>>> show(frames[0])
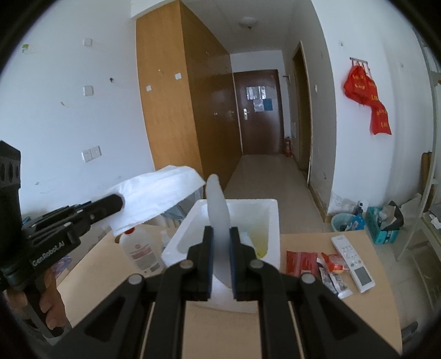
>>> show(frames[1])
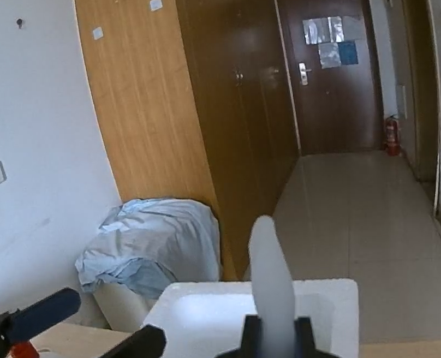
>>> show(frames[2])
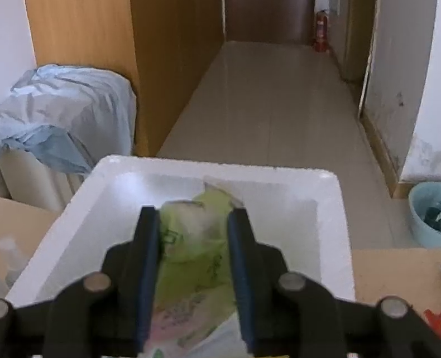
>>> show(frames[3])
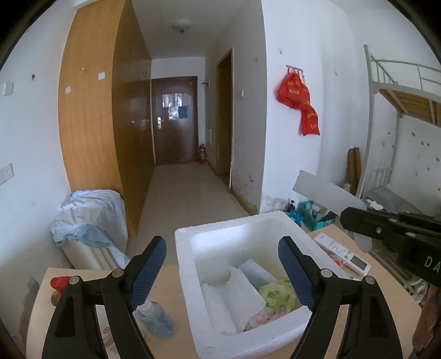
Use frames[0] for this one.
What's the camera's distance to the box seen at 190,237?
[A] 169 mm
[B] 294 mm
[B]

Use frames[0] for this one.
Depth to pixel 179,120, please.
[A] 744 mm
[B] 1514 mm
[B]

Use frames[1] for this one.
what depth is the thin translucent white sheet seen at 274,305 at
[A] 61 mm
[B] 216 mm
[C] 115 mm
[C]

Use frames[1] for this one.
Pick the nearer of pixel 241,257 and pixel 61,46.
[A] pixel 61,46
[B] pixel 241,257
[A]

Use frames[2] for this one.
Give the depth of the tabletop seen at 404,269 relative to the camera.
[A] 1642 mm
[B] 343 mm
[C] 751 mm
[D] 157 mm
[B]

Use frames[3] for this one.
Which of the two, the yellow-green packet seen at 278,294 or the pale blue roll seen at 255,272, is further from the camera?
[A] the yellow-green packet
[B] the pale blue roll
[B]

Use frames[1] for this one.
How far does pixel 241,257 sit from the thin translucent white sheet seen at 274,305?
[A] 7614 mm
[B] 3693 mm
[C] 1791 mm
[C]

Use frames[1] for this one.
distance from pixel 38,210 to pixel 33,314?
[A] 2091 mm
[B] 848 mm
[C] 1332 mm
[C]

